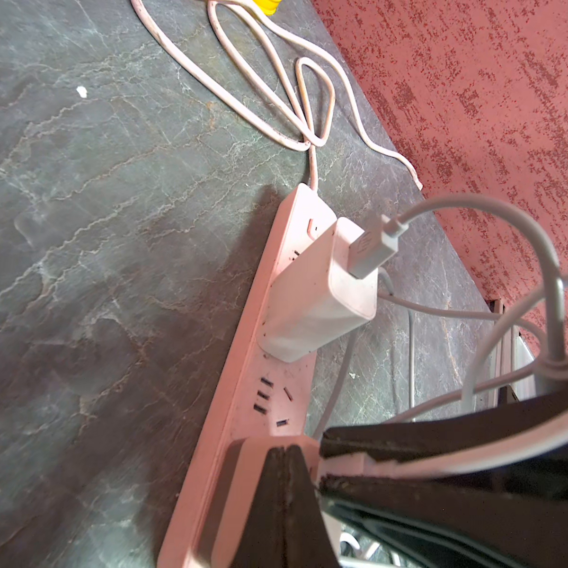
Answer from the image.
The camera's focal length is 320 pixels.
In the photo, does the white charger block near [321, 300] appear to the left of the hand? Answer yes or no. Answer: no
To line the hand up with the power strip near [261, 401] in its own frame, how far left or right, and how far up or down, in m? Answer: Aligning the claw with the power strip near [261, 401] in the gripper's own frame takes 0.011 meters left and 0.028 meters down.
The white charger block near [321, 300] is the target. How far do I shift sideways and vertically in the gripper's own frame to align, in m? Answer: Move the gripper 0.014 meters right and 0.025 meters up.
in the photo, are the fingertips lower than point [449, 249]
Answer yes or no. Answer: Yes.
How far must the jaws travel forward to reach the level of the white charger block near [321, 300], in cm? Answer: Approx. 4.7 centimeters.
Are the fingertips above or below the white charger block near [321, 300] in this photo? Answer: The fingertips appear below the white charger block near [321, 300] in the photo.
